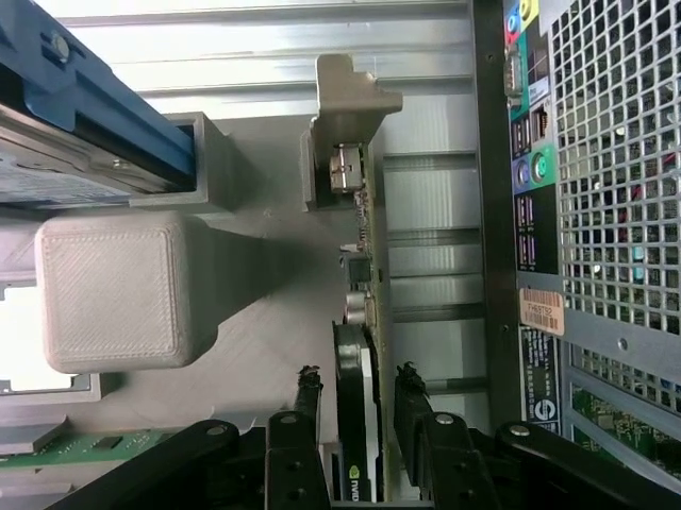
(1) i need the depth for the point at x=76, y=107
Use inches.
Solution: roughly 3.8 inches
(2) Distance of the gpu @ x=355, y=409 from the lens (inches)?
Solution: roughly 5.4 inches
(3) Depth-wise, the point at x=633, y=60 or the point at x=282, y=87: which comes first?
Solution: the point at x=633, y=60
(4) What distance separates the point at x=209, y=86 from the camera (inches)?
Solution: roughly 8.5 inches
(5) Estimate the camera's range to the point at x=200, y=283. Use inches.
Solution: roughly 3.1 inches
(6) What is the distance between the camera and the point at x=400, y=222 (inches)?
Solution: roughly 8.7 inches
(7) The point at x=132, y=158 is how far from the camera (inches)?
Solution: roughly 5.0 inches
